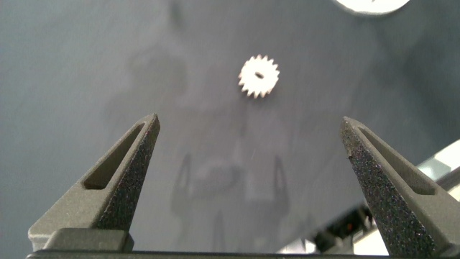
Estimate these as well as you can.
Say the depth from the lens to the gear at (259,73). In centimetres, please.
It's roughly 27.0 cm from the lens.
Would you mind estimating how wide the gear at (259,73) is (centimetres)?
I'd estimate 4.2 cm.
